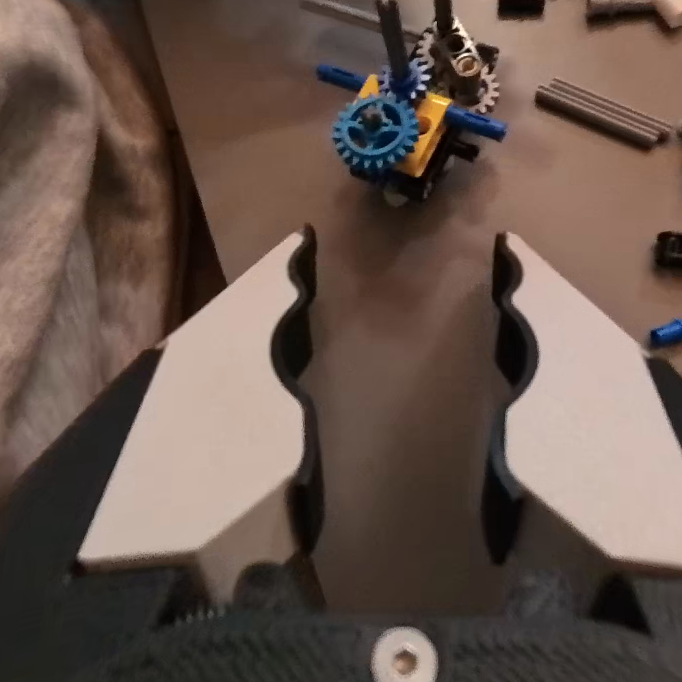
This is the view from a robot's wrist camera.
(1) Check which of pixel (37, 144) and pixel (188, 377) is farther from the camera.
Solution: pixel (37, 144)
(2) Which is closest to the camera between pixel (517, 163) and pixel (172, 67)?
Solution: pixel (517, 163)
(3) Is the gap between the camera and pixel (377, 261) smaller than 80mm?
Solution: no
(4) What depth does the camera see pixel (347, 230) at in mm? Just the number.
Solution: 169
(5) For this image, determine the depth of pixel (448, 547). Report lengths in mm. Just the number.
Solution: 144
